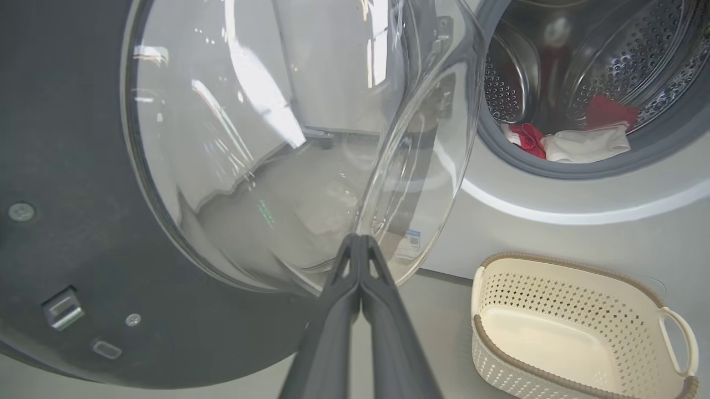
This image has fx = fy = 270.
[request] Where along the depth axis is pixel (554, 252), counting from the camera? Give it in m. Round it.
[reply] 0.46 m
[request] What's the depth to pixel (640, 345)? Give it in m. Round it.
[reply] 0.39 m
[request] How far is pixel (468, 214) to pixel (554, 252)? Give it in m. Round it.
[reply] 0.16 m
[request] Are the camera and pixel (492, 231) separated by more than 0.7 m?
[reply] no
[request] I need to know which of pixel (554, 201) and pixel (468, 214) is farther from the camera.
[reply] pixel (468, 214)
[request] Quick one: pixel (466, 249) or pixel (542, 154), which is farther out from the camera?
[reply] pixel (466, 249)
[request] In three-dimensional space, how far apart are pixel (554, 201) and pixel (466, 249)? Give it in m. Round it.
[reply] 0.17 m
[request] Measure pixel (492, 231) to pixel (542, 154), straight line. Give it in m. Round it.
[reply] 0.15 m
